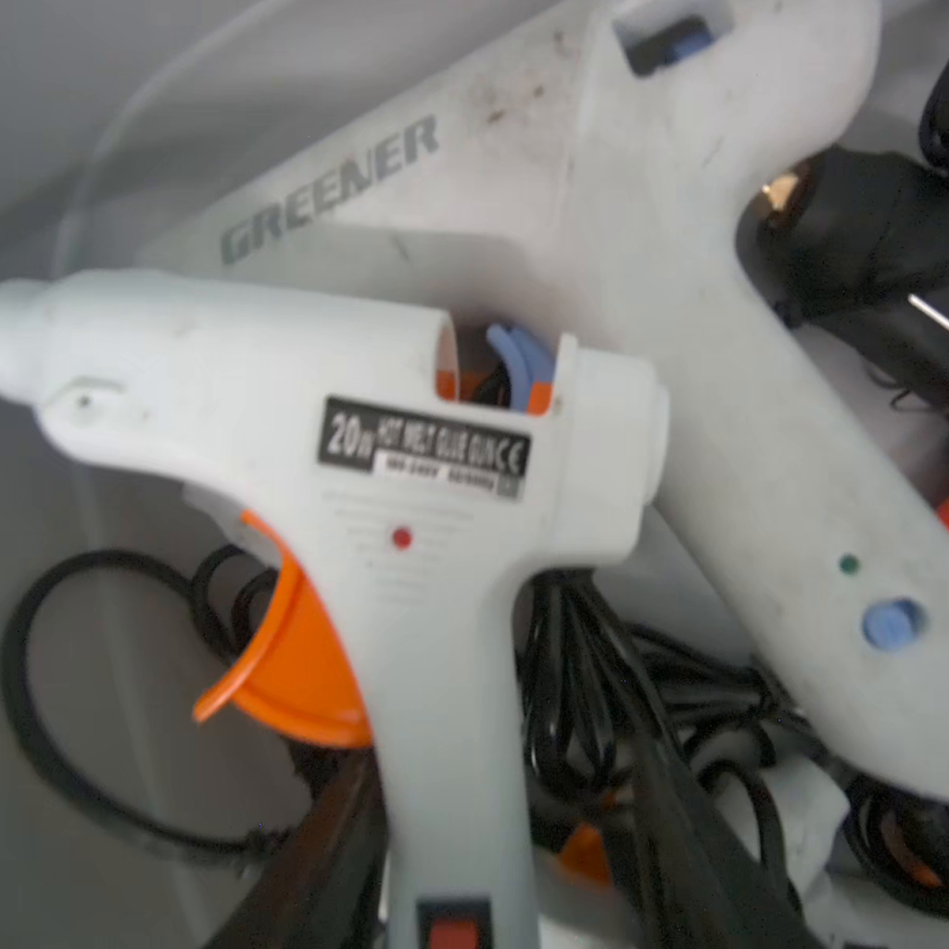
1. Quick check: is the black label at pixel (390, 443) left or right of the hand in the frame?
Left
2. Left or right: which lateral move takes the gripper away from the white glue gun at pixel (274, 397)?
Right
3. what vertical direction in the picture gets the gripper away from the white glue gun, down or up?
Down
